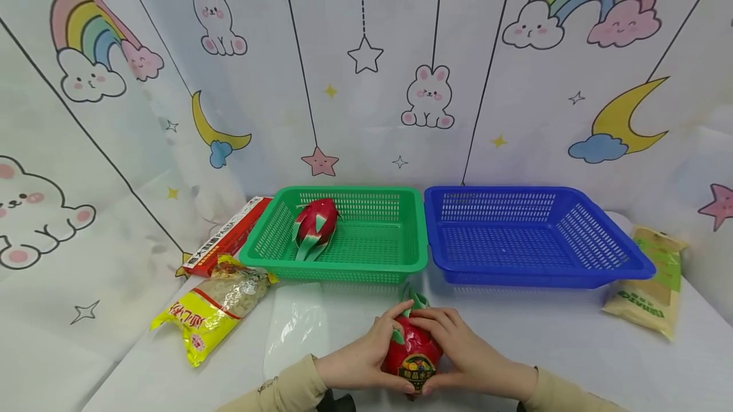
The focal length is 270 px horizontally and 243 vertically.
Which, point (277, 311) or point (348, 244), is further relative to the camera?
point (348, 244)

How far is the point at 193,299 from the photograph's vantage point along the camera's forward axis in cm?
47.8

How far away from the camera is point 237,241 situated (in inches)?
25.04

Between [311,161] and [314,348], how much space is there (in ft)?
1.59

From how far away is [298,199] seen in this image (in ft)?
2.24

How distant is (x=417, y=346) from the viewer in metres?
0.36

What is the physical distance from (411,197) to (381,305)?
26.9 cm

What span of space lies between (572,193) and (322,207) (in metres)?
0.56

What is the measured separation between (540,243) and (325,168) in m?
0.56

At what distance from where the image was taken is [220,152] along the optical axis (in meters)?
0.69

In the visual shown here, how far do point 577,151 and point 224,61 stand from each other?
798 mm

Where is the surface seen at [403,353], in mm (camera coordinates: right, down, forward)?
(52, 217, 356)

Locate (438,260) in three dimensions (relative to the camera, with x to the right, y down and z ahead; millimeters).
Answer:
(128, 106, 469)

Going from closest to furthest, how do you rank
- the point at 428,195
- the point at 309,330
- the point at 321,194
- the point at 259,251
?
the point at 309,330 → the point at 259,251 → the point at 428,195 → the point at 321,194

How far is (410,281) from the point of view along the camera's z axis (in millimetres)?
551

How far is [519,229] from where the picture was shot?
2.114 feet

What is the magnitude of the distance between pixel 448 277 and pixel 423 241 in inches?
4.71

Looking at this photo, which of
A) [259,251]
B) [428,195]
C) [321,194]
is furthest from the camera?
[321,194]

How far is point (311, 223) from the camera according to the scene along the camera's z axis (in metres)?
0.59

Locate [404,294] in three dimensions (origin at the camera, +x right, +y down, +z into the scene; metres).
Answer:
(0.075, 0.185, 0.503)

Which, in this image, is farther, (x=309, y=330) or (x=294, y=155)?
(x=294, y=155)

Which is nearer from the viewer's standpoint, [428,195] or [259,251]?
[259,251]

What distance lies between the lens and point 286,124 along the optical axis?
657mm
